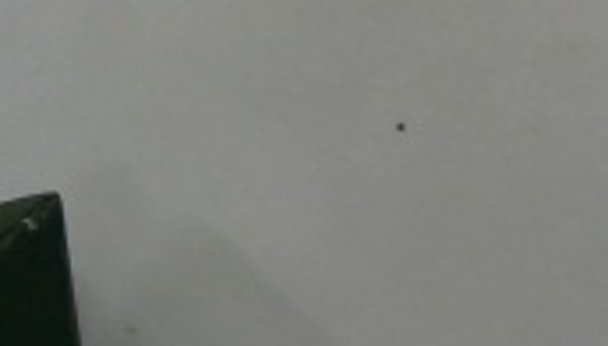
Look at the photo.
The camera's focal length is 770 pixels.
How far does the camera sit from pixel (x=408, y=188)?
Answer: About 4.2 inches from the camera.
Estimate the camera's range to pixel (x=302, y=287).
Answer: It's roughly 4.0 inches from the lens.
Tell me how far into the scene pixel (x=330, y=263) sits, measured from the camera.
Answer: 4.0 inches.
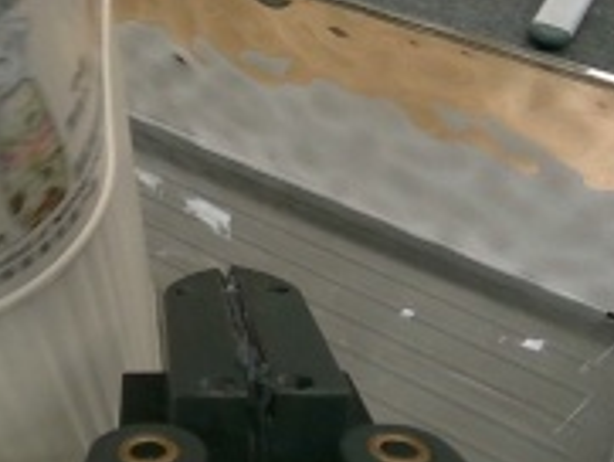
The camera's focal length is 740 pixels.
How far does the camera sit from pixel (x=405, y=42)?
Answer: About 7.9 inches from the camera.
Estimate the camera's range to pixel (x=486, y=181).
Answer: It's roughly 8.8 inches from the lens.
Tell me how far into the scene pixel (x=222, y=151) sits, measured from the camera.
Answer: 10.4 inches.
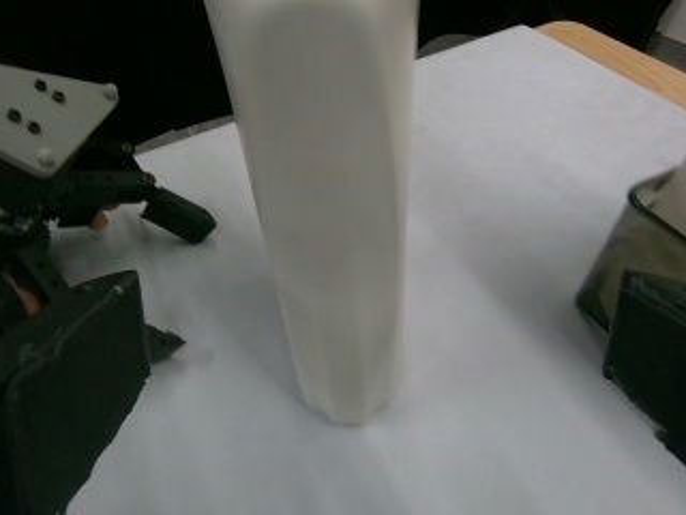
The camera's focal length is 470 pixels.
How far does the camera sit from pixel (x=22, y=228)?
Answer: About 7.9 inches from the camera.
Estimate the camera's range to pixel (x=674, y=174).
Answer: It's roughly 7.5 inches from the lens.
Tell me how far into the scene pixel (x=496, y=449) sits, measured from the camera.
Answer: 8.2 inches.
